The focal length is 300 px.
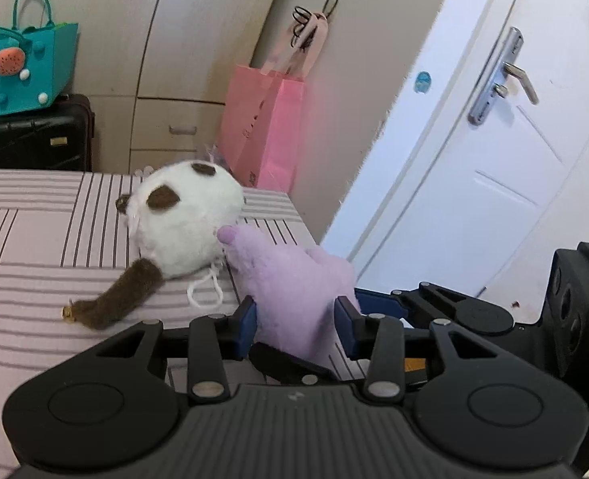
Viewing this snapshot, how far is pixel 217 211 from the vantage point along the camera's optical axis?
0.174 meters

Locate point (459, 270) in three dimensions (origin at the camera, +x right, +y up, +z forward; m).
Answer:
(0.532, -0.103, 0.860)

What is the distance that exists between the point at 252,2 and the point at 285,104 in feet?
1.635

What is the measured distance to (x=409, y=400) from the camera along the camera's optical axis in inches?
2.15

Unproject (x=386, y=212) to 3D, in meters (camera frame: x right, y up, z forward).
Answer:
(0.176, 0.052, 0.550)

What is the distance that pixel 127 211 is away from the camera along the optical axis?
16.8 cm

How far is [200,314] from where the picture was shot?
0.594 feet

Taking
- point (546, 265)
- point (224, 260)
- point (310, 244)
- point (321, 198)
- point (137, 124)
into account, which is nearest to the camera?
point (224, 260)

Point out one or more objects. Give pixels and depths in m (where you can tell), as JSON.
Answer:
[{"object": "striped bed", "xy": [29, 242]}, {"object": "white toy", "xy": [186, 222], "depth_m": 0.167}]

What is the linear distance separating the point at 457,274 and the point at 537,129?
0.526 m

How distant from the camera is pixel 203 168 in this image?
182 mm

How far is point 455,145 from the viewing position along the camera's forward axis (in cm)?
48.2

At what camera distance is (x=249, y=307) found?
131mm

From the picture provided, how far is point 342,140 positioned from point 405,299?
37.6 cm

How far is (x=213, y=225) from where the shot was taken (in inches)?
6.79

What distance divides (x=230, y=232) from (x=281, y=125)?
0.469 metres

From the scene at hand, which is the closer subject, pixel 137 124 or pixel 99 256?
pixel 99 256

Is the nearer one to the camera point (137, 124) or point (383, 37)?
point (383, 37)
